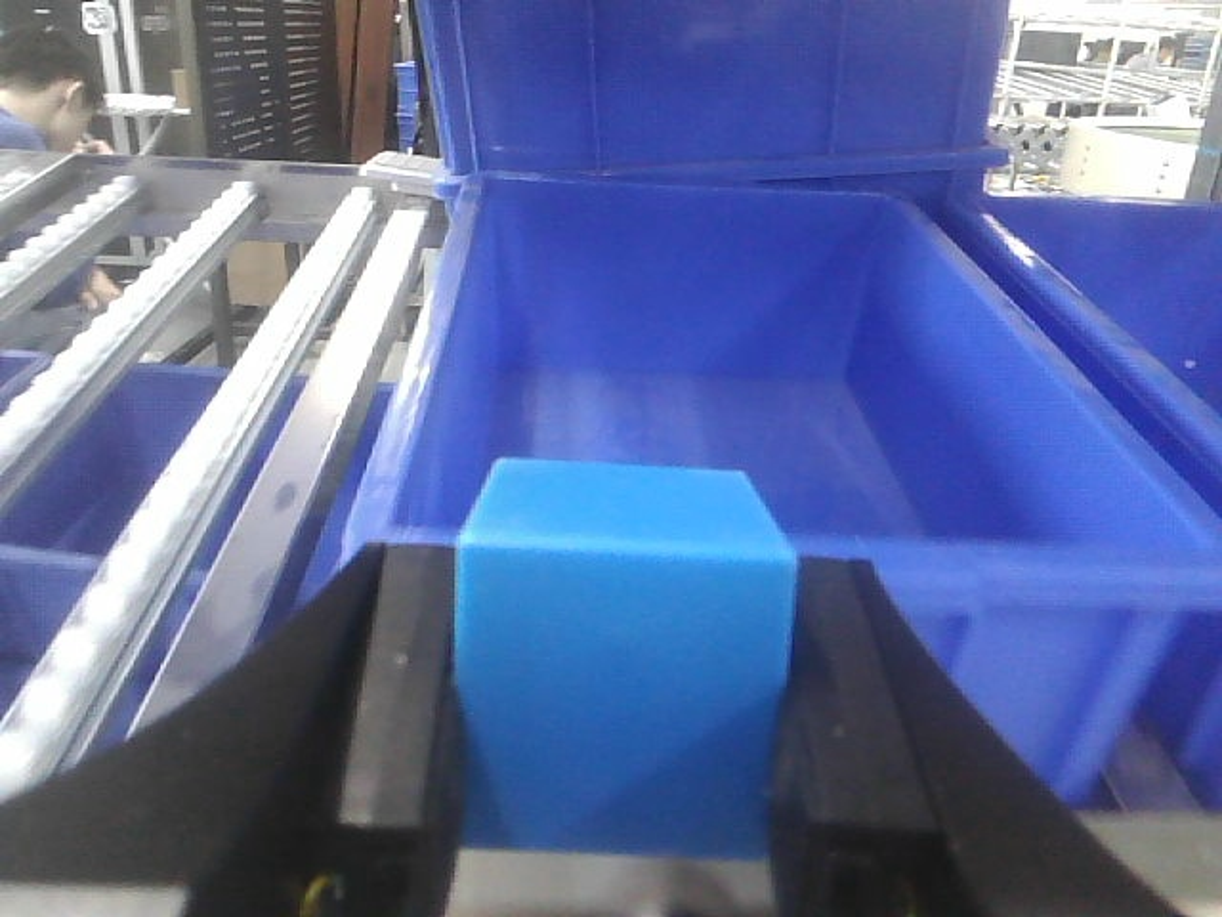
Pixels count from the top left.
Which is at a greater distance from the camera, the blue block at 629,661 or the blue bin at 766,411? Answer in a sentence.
Out of the blue block at 629,661 and the blue bin at 766,411, the one further from the camera is the blue bin.
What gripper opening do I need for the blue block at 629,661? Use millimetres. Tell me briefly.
The width of the blue block at 629,661 is 34 mm.
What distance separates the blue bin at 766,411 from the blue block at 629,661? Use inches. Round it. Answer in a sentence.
A straight line from the blue bin at 766,411 to the blue block at 629,661 would be 27 in long.
